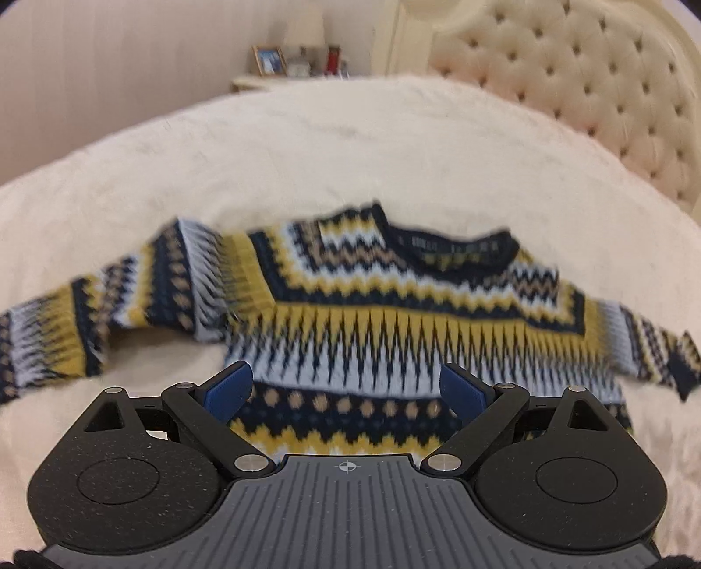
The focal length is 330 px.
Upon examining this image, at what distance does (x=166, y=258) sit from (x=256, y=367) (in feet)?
0.374

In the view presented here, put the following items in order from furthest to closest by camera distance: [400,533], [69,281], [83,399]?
1. [69,281]
2. [83,399]
3. [400,533]

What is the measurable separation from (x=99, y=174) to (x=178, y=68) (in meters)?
1.063

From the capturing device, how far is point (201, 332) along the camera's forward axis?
0.215 meters

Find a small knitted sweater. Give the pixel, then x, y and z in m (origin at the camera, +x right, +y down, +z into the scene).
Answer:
(394,316), at (0.038, 0.019, 0.264)

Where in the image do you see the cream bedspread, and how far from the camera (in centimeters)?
(351, 152), 43.0 centimeters

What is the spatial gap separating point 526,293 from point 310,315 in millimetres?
216

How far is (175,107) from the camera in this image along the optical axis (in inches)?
42.30

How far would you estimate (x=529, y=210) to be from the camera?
0.415 meters

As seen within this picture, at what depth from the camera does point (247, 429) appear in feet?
0.595

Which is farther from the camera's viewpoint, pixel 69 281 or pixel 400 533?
pixel 69 281

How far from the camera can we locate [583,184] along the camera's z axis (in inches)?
23.19

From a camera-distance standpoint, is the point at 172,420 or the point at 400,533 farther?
the point at 172,420

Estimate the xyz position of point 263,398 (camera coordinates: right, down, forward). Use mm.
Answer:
(-54, 68, 198)

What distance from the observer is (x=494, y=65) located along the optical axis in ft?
2.893

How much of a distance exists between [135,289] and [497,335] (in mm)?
300

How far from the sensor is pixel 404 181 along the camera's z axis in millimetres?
390

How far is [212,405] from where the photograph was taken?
9.7 centimetres

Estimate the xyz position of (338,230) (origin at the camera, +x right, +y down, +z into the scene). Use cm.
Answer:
(-0.9, -6.1, 31.6)
